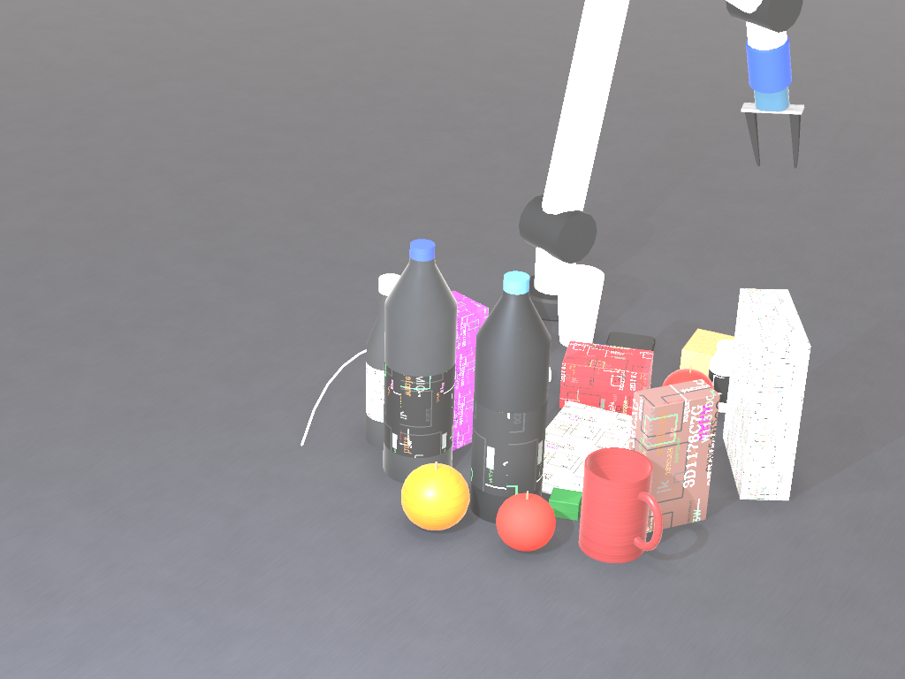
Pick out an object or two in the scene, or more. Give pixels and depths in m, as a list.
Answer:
- bottle (509, 400): 1.955 m
- mug (618, 506): 1.931 m

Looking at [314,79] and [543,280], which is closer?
[543,280]

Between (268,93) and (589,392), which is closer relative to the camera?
(589,392)

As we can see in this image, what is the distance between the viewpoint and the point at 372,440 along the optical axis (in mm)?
2186

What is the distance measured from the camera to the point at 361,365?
2.385 meters

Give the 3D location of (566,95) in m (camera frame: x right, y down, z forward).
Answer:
(0.166, -0.353, 2.433)

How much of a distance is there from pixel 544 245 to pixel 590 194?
1.702 feet

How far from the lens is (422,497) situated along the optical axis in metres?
1.976

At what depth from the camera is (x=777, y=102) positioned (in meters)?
2.686

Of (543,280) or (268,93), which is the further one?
(268,93)

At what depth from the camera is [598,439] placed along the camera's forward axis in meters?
2.190

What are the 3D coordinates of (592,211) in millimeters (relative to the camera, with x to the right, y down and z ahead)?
(243, -221, 2911)

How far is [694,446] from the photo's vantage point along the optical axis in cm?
199.4

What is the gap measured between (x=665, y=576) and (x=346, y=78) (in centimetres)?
183.3

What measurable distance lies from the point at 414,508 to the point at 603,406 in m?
0.400

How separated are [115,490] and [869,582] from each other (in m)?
0.915

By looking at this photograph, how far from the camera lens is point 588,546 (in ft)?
6.477

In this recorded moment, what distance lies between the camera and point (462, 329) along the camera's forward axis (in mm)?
2109
